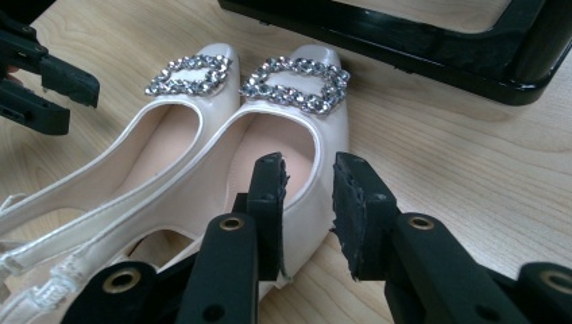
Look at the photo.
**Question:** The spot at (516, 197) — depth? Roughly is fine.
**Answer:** Roughly 140 mm.

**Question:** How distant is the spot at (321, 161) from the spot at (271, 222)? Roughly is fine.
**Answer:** Roughly 54 mm.

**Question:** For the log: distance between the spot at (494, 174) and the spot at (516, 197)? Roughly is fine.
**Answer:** Roughly 14 mm.

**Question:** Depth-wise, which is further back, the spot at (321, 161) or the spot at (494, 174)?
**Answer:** The spot at (494, 174).

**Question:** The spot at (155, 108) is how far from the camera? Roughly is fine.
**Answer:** Roughly 185 mm.

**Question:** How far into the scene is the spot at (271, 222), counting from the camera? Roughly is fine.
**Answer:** Roughly 76 mm.

